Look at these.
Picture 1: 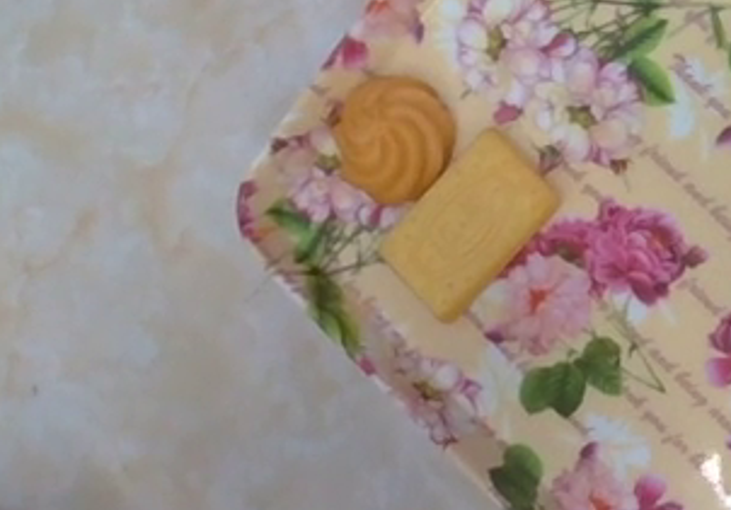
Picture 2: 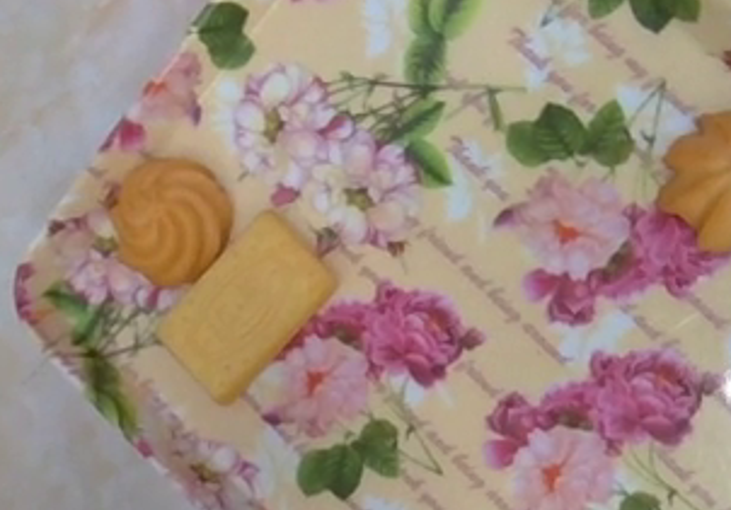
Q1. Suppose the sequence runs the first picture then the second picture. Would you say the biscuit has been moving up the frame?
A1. no

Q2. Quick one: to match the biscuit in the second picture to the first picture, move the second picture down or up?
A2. up

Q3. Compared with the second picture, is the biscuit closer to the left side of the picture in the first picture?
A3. no

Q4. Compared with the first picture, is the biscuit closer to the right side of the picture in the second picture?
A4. no

